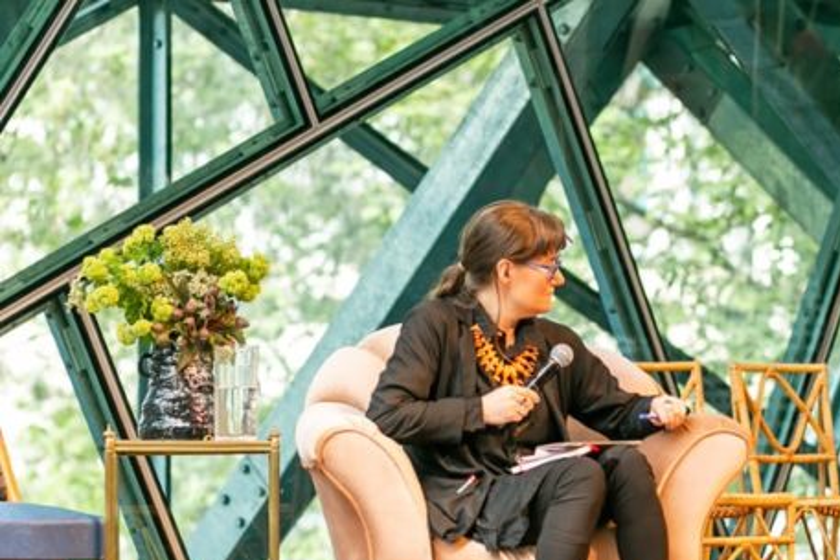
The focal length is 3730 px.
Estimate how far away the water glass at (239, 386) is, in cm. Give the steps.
Edge pixels: (236, 345), (236, 439)
True span ≈ 21.7 cm
Span in pixels = 439 - 345 = 94 px
Depth = focal length × true span / span in pixels = 3730 × 21.7 / 94 = 861.1 cm
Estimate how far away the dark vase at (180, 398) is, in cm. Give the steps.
Edge pixels: (171, 345), (171, 439)
True span ≈ 21.5 cm
Span in pixels = 439 - 345 = 94 px
Depth = focal length × true span / span in pixels = 3730 × 21.5 / 94 = 853.1 cm
